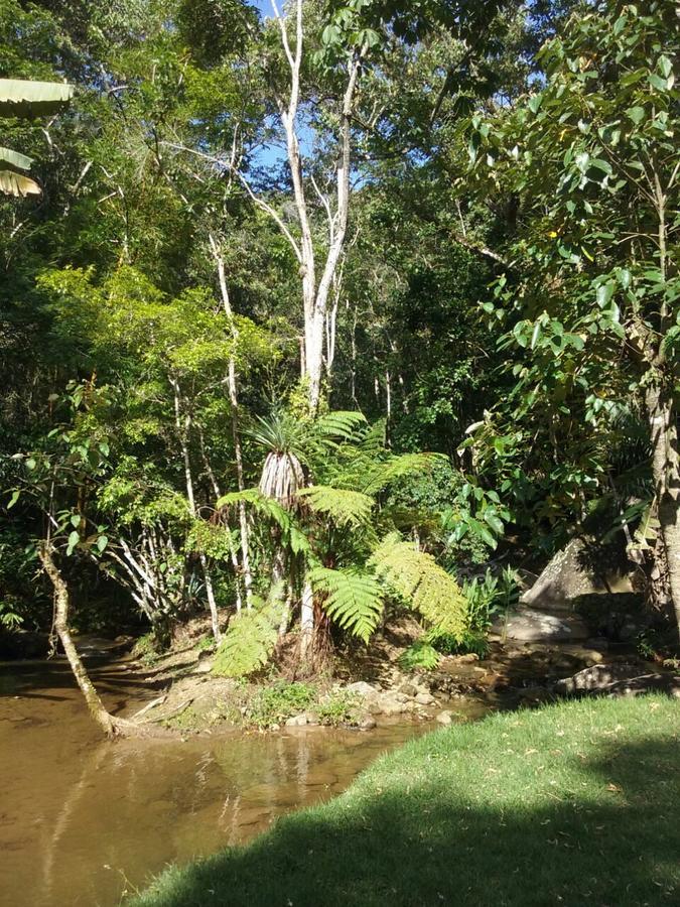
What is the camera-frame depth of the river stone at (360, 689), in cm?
784.2
